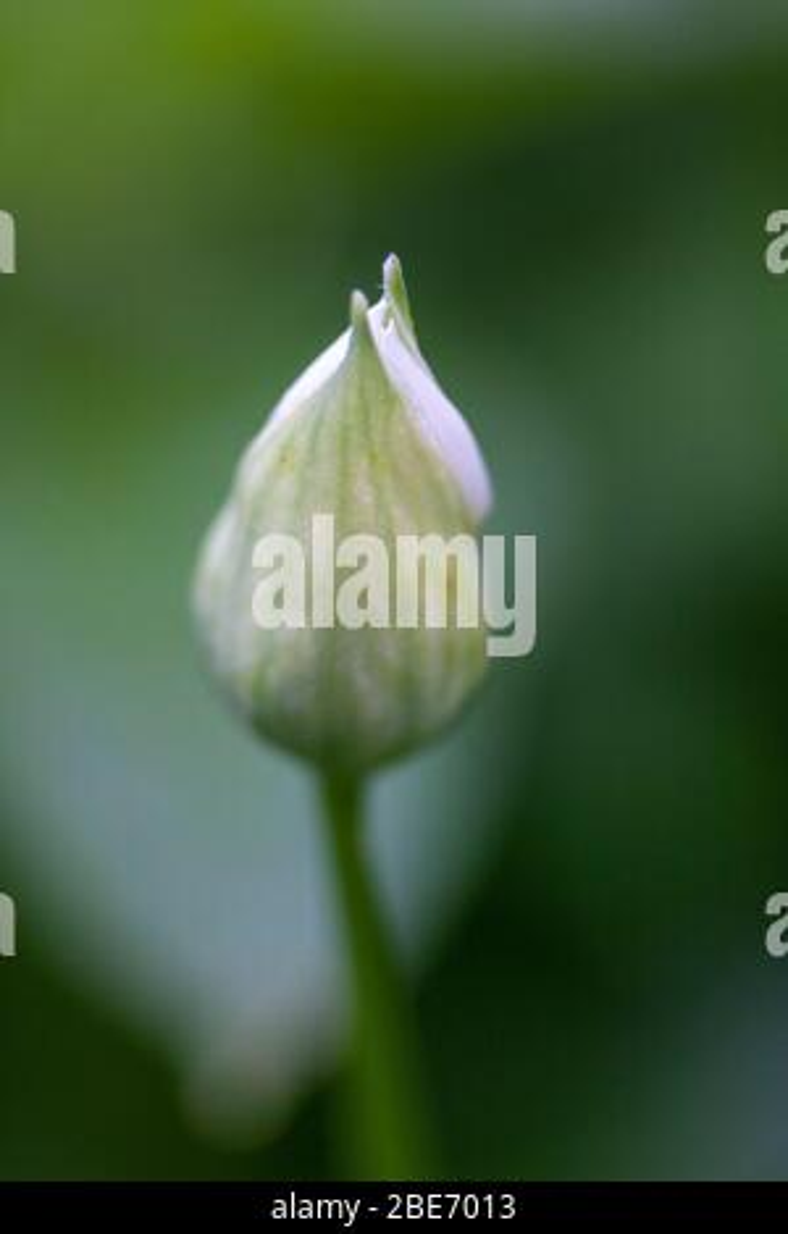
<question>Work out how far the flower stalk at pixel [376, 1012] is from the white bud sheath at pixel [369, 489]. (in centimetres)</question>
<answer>About 3.6 centimetres</answer>
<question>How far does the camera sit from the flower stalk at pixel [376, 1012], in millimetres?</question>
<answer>About 152 millimetres</answer>
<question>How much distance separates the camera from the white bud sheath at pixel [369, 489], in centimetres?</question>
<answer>About 12.7 centimetres</answer>
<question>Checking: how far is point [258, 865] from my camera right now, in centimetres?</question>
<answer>About 16.6 centimetres</answer>
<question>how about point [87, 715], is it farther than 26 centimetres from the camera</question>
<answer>No</answer>
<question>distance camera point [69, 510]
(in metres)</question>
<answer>About 0.195 metres</answer>
